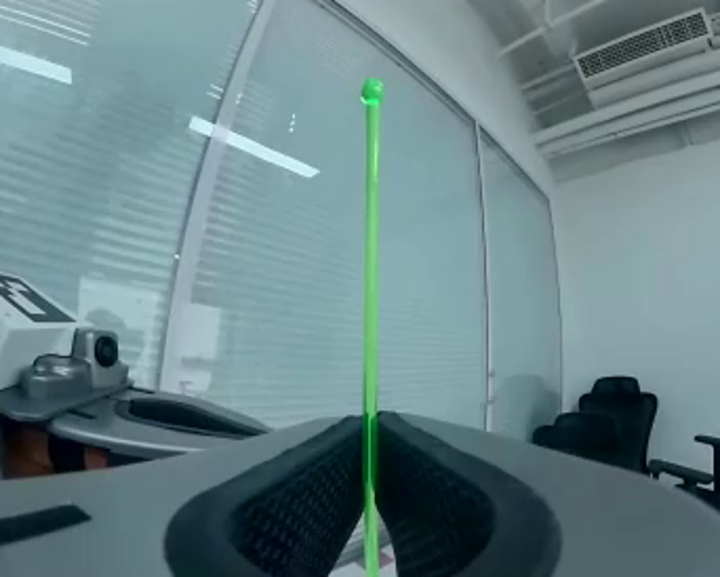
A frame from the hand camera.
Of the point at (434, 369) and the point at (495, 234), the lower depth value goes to the point at (434, 369).
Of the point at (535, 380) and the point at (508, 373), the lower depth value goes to the point at (508, 373).
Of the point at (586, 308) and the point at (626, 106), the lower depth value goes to the point at (626, 106).
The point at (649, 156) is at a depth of one hundred sixty-nine centimetres.
